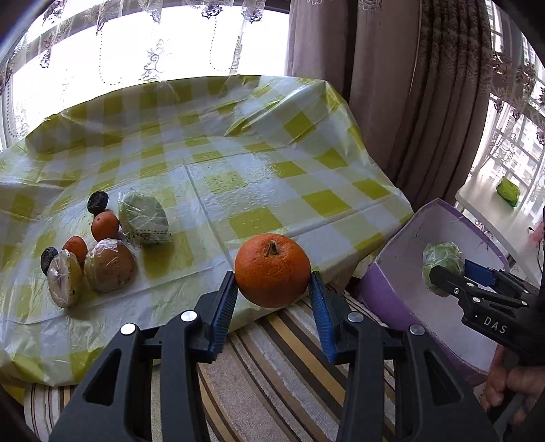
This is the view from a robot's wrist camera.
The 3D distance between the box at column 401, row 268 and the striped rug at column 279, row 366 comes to 328 millimeters.
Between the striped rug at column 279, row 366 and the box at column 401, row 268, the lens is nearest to the striped rug.
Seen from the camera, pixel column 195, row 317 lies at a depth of 75 millimeters.
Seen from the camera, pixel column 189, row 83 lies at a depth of 490 millimeters.
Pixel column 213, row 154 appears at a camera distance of 399 millimeters.
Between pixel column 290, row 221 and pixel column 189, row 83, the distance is 557 millimeters.
